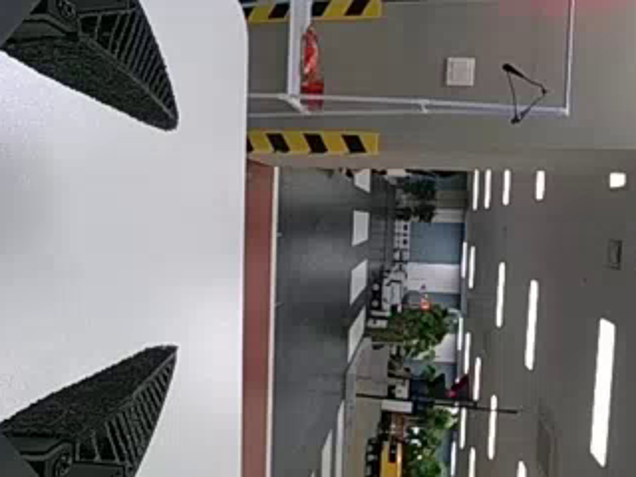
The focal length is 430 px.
Out of the surface at (625, 315) and the surface at (126, 209), which one is the farther away?
(A) the surface at (126, 209)
(B) the surface at (625, 315)

(B)

quick check: the surface at (265, 332) or the surface at (380, 76) closer to cam?
(A) the surface at (265, 332)
(B) the surface at (380, 76)

(B)

the depth at the surface at (533, 265)?
(A) 10.58 metres
(B) 6.16 metres

(B)

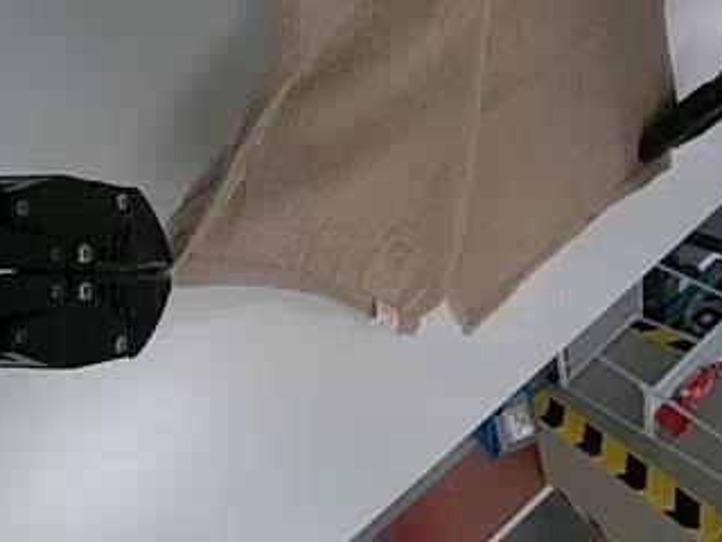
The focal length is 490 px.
Out of the surface at (522, 32) and the surface at (177, 299), which one is the farther away?
(A) the surface at (177, 299)
(B) the surface at (522, 32)

(B)

quick check: the surface at (682, 39) or the surface at (122, 391) closer to cam?
(A) the surface at (682, 39)
(B) the surface at (122, 391)

(B)

the depth at the surface at (420, 380)?
(A) 0.50 metres
(B) 1.15 metres
(C) 0.76 metres
(D) 0.33 metres

(A)

